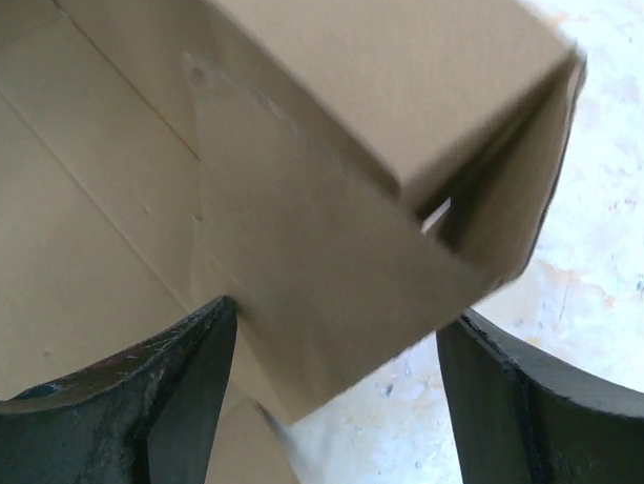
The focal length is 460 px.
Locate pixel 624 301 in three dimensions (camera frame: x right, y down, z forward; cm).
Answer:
(18.1, 3.6, 26.0)

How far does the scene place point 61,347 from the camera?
23.1 centimetres

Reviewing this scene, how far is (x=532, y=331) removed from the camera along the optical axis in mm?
251

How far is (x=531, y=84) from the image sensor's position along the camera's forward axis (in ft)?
0.278

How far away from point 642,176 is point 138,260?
0.319 meters

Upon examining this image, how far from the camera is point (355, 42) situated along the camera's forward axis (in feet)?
0.300

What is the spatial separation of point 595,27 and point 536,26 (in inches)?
12.29

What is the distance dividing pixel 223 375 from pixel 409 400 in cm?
13.3

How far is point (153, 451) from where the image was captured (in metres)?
0.086

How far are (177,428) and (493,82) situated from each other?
0.312 ft

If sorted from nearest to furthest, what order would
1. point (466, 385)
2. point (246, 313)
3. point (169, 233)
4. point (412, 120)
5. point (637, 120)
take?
point (412, 120)
point (466, 385)
point (246, 313)
point (169, 233)
point (637, 120)

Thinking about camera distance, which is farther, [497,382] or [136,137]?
[136,137]

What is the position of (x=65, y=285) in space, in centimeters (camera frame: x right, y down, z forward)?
(-13.2, 2.3, 24.1)

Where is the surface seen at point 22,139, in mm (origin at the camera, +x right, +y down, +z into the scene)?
(-169, -58, 265)

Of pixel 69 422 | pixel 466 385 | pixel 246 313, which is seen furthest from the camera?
pixel 246 313

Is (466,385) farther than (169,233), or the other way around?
(169,233)

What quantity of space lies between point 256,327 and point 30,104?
217mm

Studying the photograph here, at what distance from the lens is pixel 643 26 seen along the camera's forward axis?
332 mm

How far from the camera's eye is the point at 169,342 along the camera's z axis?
10.2 cm

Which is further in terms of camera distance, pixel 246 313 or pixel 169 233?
pixel 169 233

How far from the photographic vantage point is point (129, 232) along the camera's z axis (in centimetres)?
25.2

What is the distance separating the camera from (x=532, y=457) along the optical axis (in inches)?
2.88

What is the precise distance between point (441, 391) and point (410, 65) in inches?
7.65
